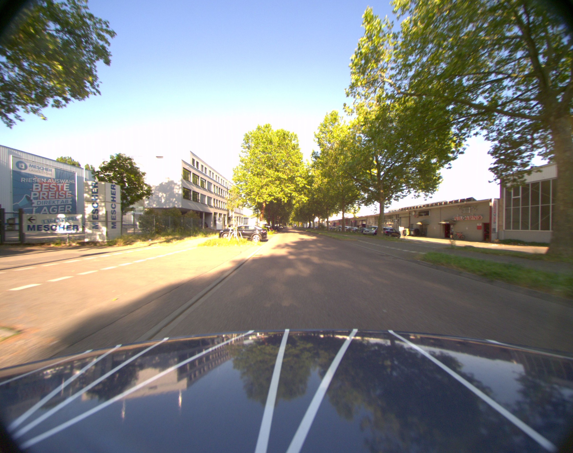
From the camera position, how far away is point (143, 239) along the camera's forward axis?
16692 millimetres

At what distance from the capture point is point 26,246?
43.5 ft

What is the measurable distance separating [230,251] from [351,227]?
26705 millimetres

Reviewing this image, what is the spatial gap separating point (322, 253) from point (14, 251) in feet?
57.5

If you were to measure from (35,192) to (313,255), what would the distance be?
47.6 meters

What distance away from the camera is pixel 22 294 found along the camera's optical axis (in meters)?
4.75

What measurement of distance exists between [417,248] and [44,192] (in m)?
52.4

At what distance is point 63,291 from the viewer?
198 inches

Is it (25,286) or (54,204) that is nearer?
(25,286)

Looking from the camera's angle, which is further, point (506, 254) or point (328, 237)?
point (328, 237)

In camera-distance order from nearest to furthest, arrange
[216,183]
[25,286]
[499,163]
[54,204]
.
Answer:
[25,286], [499,163], [54,204], [216,183]

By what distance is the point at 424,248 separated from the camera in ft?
31.6

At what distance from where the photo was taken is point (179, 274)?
6.81 metres

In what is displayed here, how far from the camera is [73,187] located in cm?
3754

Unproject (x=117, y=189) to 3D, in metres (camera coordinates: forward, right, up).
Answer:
(15.24, -12.90, 2.94)

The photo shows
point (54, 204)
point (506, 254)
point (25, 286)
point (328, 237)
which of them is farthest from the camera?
point (54, 204)

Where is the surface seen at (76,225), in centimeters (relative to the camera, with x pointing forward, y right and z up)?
(1379, -1445, 24)

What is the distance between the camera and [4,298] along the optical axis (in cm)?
453

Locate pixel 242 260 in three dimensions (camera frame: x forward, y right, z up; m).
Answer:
(9.99, -2.23, -1.56)

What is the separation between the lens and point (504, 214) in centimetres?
2323

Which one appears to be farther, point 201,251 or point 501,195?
point 501,195

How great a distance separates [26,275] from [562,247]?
729 inches

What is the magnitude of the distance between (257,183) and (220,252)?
1452 cm
